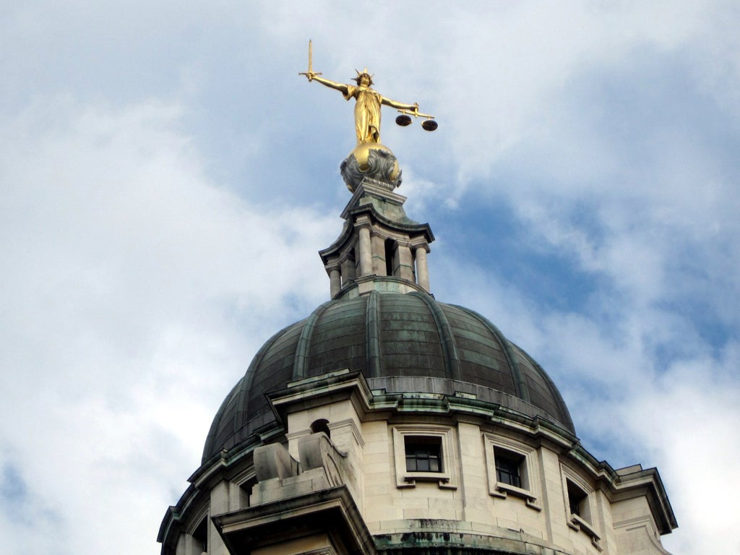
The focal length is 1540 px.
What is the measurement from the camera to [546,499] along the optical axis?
45875 millimetres

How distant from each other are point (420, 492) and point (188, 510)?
28.3 ft

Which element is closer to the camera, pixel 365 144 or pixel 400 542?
pixel 400 542

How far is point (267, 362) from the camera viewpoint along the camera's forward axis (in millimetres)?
51812

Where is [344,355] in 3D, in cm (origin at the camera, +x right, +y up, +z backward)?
(-82, -252, -4956)

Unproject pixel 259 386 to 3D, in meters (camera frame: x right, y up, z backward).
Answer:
(-3.66, -3.61, -50.84)

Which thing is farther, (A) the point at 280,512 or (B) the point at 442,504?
(B) the point at 442,504

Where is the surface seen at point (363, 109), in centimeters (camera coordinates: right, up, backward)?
(-29, 719, -6594)

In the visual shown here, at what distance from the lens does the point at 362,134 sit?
2594 inches

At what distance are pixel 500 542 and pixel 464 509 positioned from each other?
5.52ft

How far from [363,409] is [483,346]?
6784 millimetres

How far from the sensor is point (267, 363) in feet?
170

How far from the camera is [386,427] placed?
45938 mm

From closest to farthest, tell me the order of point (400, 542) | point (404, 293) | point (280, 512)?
point (280, 512) < point (400, 542) < point (404, 293)

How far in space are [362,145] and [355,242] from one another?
6.35 m

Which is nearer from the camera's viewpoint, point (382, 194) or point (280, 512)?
point (280, 512)

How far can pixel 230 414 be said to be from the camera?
51.3 meters

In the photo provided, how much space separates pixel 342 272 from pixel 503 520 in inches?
743

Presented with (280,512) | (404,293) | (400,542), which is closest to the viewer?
(280,512)

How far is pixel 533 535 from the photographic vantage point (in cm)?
4478

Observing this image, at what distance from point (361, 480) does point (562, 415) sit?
9.91 m

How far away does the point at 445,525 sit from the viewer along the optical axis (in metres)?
43.5

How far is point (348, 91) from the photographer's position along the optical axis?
217 ft
